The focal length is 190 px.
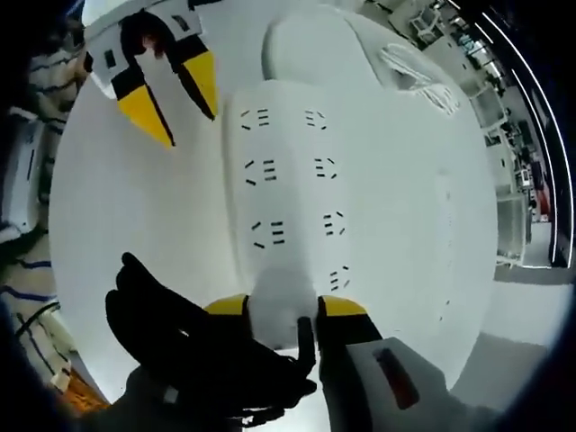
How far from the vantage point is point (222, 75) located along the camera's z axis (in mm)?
161

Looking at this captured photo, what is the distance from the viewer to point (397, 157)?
21.5 cm

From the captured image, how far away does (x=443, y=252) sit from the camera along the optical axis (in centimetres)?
23.6

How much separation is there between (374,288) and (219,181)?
200 mm

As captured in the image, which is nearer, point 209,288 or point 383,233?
point 209,288

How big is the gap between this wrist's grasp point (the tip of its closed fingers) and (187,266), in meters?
0.099

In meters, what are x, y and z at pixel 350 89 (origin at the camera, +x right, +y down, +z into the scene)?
(0.085, -0.170, 0.205)

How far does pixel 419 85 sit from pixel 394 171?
0.191m

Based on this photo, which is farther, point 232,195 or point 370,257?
point 370,257

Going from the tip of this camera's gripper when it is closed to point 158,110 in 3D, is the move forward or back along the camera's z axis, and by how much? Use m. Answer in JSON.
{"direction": "back", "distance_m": 0.054}

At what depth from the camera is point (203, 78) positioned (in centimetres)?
8.0

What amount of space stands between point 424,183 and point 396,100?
0.139 m

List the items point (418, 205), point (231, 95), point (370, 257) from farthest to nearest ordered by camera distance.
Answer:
point (418, 205)
point (370, 257)
point (231, 95)

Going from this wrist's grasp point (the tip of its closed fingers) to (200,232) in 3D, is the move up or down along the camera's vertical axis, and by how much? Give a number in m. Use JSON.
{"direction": "up", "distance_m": 0.041}

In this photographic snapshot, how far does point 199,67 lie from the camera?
76 millimetres

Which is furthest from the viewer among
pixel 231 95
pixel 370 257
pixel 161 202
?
pixel 370 257

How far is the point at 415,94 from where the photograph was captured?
0.801ft

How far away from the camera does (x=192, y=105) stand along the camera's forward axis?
0.152 m

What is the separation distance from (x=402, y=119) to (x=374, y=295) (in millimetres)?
255

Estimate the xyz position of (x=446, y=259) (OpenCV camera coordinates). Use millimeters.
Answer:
(280, 77, 240)

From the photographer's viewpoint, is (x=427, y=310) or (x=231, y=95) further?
(x=427, y=310)

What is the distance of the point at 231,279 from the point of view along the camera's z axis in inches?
6.08

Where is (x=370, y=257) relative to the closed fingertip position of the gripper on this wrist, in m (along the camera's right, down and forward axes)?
(0.080, -0.009, 0.065)

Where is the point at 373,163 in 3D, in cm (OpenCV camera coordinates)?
(10.0, -6.1, 20.0)

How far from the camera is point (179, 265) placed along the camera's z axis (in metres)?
0.142

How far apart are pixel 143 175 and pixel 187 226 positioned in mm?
67

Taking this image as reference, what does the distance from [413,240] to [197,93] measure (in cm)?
27.6
